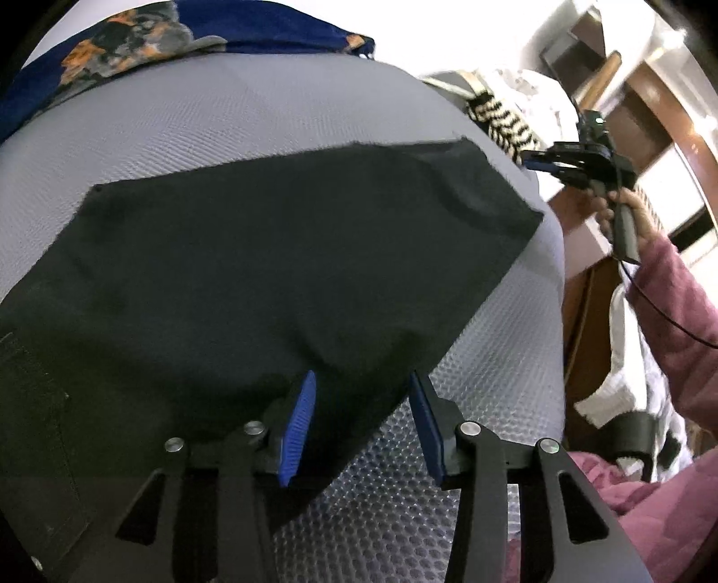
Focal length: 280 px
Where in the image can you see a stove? Stove not visible
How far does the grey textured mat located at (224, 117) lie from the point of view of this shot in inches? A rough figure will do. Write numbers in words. Eight inches
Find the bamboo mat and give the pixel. Not visible
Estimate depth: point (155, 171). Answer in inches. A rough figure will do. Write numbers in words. Six inches
